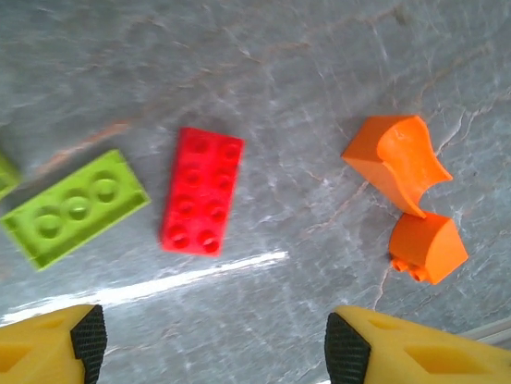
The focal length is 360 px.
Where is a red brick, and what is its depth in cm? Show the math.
Location: (203, 190)
Opposite edges: (187, 253), (212, 132)
Size in pixels = sqrt((212 - 187)^2 + (253 - 132)^2) = 124 px
Physical size ≈ 6.3 cm
Distance from the camera = focal length * physical size / size in pixels = 360 * 6.3 / 124 = 18.3 cm
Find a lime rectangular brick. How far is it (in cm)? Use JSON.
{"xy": [75, 207], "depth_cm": 17.9}
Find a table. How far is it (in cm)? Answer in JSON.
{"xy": [289, 40], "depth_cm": 20.3}
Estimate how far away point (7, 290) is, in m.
0.19
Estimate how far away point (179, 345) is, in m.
0.22
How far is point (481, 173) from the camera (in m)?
0.25
